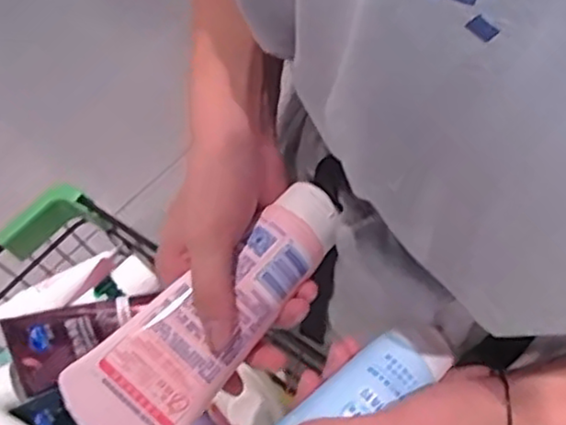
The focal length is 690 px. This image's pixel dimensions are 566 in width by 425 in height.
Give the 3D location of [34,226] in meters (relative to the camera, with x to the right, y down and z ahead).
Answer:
(-0.226, 0.014, 0.649)

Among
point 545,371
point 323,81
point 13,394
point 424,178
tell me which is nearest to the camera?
point 424,178

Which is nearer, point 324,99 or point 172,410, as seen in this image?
point 324,99

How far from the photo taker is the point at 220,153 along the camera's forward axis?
1.259ft

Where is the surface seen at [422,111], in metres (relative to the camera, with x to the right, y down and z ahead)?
(0.052, -0.038, 0.257)

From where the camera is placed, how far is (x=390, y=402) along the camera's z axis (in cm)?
35.7

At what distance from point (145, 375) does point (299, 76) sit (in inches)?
6.61

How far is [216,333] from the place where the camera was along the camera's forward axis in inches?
13.88

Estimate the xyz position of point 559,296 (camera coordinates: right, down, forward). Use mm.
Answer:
(109, 33, 263)

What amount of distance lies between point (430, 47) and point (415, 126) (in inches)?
1.40

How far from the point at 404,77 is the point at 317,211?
151 millimetres

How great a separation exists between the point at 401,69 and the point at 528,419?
0.643 ft

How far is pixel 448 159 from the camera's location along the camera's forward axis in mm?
262

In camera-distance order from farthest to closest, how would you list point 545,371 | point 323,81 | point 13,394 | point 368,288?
point 13,394 > point 368,288 > point 545,371 > point 323,81

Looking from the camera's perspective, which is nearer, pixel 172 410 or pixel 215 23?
pixel 172 410

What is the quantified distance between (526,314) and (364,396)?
11.2cm

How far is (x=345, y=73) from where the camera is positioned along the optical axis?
286 mm

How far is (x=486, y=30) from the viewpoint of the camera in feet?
0.74

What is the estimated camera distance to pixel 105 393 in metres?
0.35

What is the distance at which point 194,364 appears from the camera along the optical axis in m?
0.36

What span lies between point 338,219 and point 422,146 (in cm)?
12.6

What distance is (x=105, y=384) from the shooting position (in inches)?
13.79

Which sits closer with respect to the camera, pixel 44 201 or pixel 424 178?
pixel 424 178
